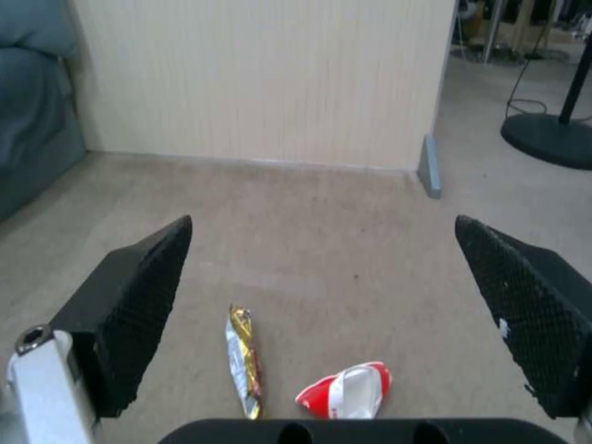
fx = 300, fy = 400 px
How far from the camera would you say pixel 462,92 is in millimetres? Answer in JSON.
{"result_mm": 1816}
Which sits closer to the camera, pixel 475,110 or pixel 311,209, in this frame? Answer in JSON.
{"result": "pixel 311,209"}
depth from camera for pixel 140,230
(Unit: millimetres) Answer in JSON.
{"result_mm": 824}
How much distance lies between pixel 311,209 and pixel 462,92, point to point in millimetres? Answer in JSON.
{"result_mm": 1433}
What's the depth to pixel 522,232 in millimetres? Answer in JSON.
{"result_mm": 844}
